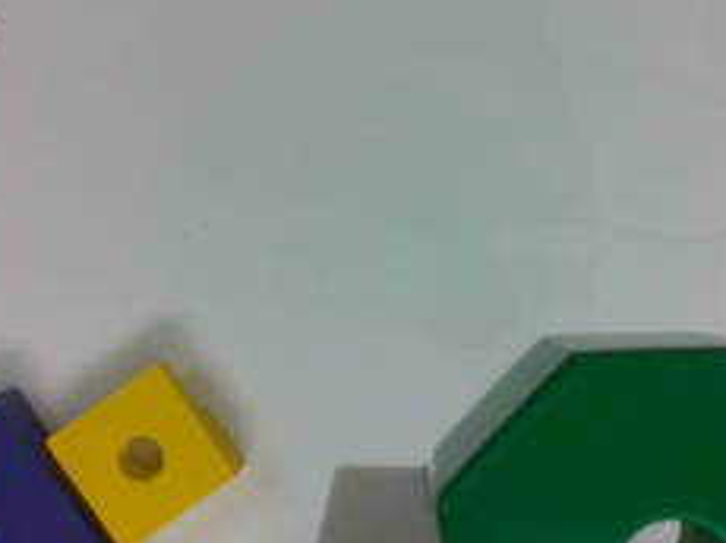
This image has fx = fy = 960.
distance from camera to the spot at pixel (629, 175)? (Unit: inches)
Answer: The spot at pixel (629, 175) sits about 14.2 in away.
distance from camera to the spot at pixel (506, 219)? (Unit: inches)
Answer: The spot at pixel (506, 219) sits about 14.3 in away.
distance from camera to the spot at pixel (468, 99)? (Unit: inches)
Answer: The spot at pixel (468, 99) sits about 14.2 in away.
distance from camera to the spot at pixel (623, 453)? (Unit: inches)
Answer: The spot at pixel (623, 453) sits about 4.3 in away.
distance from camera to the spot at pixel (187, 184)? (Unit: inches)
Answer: The spot at pixel (187, 184) sits about 14.6 in away.
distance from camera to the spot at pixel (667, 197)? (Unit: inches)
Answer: The spot at pixel (667, 197) sits about 14.2 in away.
